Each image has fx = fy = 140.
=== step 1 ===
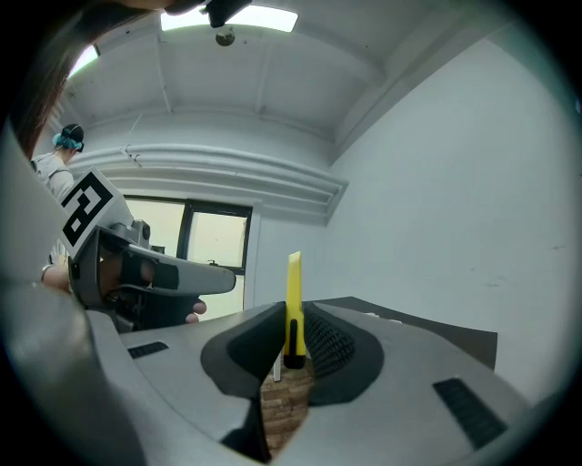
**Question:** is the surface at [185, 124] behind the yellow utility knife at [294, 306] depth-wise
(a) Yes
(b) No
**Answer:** a

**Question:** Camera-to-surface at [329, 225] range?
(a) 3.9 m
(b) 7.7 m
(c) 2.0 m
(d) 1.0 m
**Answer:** c

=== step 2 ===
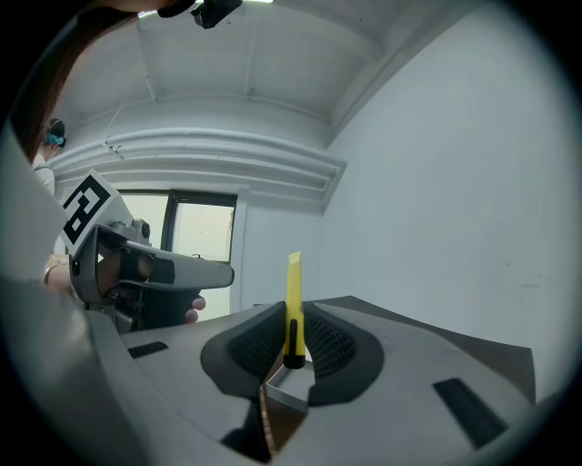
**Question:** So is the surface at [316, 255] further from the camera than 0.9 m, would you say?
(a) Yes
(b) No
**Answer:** a

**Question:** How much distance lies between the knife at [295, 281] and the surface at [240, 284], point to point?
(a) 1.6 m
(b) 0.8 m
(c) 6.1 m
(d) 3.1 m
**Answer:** a

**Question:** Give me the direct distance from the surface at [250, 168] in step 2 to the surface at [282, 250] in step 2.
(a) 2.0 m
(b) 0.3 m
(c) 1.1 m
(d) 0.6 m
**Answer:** c

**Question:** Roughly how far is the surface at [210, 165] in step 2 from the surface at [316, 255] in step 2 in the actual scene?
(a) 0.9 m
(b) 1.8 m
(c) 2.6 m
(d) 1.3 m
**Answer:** b

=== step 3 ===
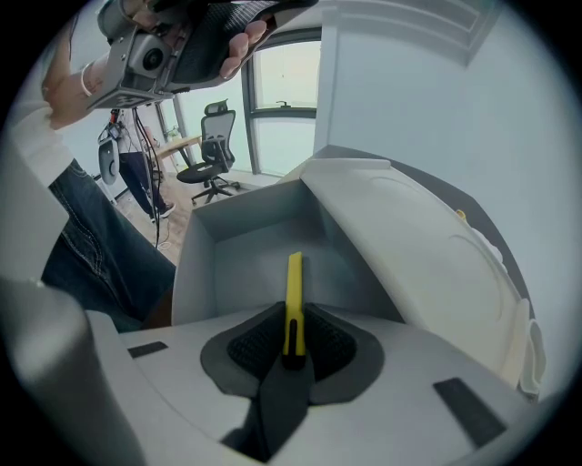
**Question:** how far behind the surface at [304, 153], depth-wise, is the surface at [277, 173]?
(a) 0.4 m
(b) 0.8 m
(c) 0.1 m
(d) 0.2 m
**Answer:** a

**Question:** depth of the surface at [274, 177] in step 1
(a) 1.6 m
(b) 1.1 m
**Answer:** a

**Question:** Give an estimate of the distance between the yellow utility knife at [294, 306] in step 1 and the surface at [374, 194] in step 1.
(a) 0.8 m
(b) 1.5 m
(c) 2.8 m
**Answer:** b

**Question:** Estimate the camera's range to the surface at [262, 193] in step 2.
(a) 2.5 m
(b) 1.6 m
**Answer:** b

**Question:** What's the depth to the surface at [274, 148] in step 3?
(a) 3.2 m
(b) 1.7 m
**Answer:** b

